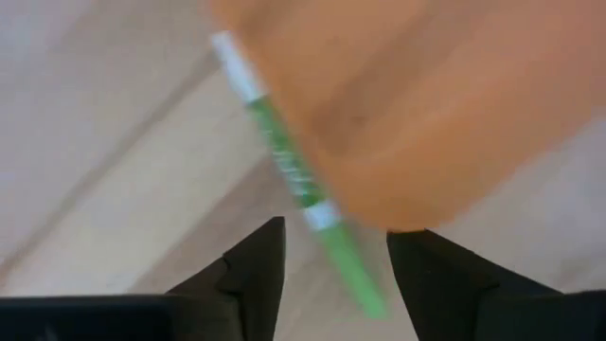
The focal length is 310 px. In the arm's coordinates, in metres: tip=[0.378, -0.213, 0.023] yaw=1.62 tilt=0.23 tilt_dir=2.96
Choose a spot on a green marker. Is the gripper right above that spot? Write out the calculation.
Green marker: pixel (325, 219)
Where the gripper would land: (326, 210)
Gap right in the image ≈ 0.000 m
Gap up in the image ≈ -0.004 m
Image right, in the arm's axes = (cos(yaw), sin(yaw)) = (cos(1.62), sin(1.62)) = (-0.049, 0.999)
Image up, in the arm's axes = (-sin(yaw), cos(yaw)) = (-0.999, -0.049)
Move = gap right · image right + gap up · image up = 0.000 · (-0.049, 0.999) + (-0.004) · (-0.999, -0.049) = (0.004, 0.000) m
Target = tip + move = (0.378, -0.213) + (0.004, 0.000) = (0.382, -0.213) m
Distance to move = √(0.004² + 0.000²) = 0.004 m
Lined up (within 0.02 m)? 0.004 < 0.02, so yes
